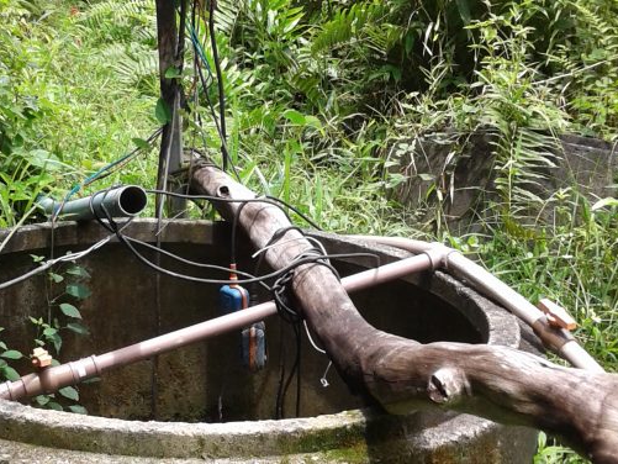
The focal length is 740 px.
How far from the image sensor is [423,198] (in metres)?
4.44

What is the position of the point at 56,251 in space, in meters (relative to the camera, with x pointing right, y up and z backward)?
(-0.95, -0.07, -2.75)

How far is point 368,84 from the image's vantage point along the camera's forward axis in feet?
18.1

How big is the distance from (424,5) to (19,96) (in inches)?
111

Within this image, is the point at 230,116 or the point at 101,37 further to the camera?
the point at 101,37

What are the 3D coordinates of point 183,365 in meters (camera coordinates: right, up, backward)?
(-0.51, -0.55, -3.03)

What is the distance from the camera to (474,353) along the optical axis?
135 cm

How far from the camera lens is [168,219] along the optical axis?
297cm

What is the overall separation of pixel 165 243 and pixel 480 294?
130cm

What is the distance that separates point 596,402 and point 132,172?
3.59 meters

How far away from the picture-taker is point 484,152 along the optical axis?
14.1 ft

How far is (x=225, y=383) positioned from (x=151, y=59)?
435 centimetres

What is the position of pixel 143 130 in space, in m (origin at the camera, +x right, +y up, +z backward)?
(-1.20, 0.74, -5.34)

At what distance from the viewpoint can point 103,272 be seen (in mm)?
2883

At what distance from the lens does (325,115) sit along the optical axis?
215 inches

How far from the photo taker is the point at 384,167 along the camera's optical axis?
15.1 feet

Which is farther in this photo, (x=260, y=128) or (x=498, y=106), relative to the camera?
(x=260, y=128)

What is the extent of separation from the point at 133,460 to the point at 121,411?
1718 millimetres

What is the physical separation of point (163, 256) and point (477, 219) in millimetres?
2008

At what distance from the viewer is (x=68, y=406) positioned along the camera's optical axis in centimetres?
281

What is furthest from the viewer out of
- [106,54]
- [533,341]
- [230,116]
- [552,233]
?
[106,54]

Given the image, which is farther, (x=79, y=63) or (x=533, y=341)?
(x=79, y=63)

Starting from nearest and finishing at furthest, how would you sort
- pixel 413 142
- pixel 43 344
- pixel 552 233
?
pixel 43 344
pixel 552 233
pixel 413 142
